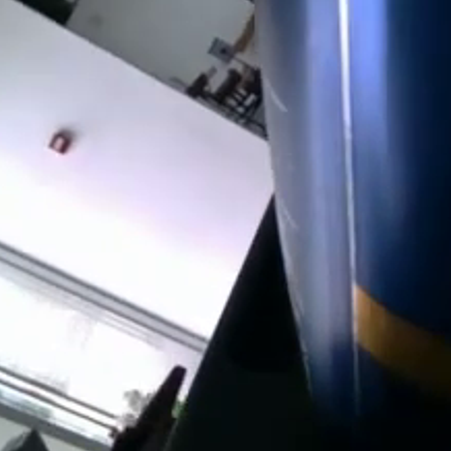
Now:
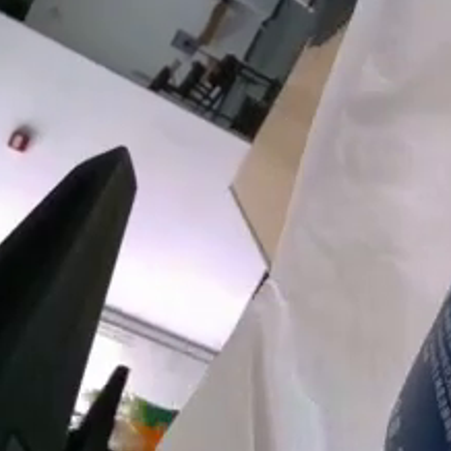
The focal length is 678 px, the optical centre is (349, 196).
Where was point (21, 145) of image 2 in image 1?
[62, 148]
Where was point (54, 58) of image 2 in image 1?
[97, 63]
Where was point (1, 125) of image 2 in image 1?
[43, 128]
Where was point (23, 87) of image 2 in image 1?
[66, 92]
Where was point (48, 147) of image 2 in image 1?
[87, 150]
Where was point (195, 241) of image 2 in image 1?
[228, 246]
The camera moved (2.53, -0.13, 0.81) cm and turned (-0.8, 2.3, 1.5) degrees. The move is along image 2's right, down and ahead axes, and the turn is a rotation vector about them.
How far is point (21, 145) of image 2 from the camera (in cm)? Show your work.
In image 1: (62, 148)
Lens distortion: small
With the camera's turn undone = (62, 148) rotated by (0.8, -2.3, -1.5) degrees = (28, 146)
Disparity in x = 28 − 21 = 7 px, too small to triangulate
Depth by eye ≈ 272.4 cm
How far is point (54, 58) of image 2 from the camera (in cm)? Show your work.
In image 1: (97, 63)
Lens distortion: small
With the camera's turn undone = (97, 63) rotated by (0.8, -2.3, -1.5) degrees = (61, 58)
Disparity in x = 61 − 54 = 7 px, too small to triangulate
Depth by eye ≈ 269.2 cm
